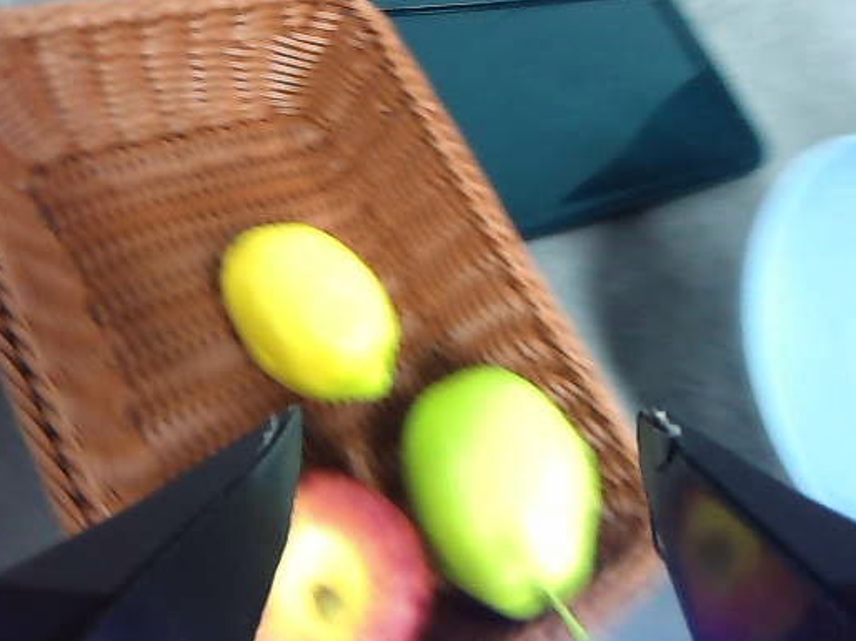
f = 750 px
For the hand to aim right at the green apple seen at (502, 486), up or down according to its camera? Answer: down
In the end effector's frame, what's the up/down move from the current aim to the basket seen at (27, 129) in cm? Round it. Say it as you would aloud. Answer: up by two centimetres
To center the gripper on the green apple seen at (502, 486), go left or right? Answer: right
